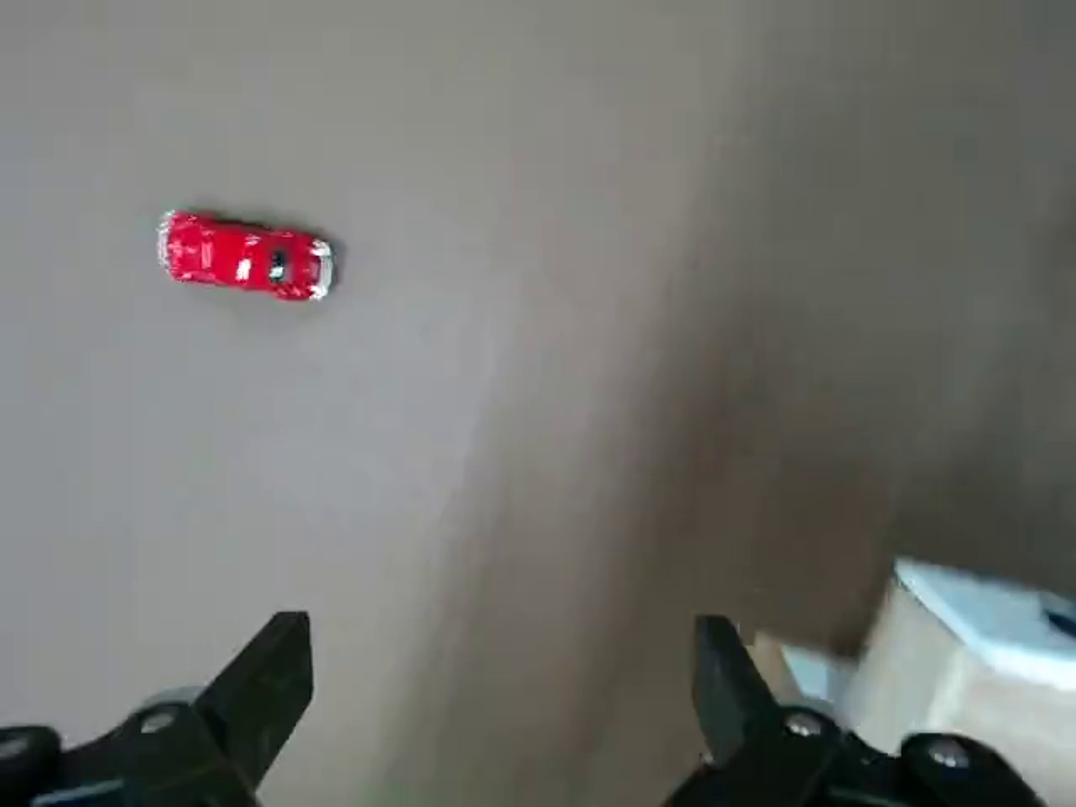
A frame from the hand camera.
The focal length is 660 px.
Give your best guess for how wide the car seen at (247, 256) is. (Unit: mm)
41 mm
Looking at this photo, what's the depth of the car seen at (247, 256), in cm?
40.0 cm
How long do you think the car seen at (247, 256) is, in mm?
119 mm
